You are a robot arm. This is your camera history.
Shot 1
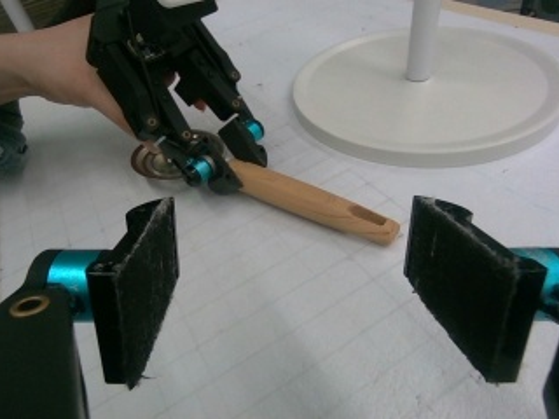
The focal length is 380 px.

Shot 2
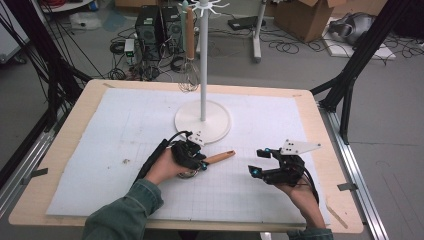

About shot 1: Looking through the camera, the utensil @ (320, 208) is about 222 mm away.
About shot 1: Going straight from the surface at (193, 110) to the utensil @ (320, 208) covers 195 mm.
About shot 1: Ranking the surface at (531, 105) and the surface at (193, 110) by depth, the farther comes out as the surface at (193, 110).
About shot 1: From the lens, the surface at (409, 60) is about 313 mm away.
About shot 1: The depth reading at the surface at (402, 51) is 361 mm.
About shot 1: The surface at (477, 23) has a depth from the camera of 410 mm.
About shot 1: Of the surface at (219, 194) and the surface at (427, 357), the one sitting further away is the surface at (219, 194).
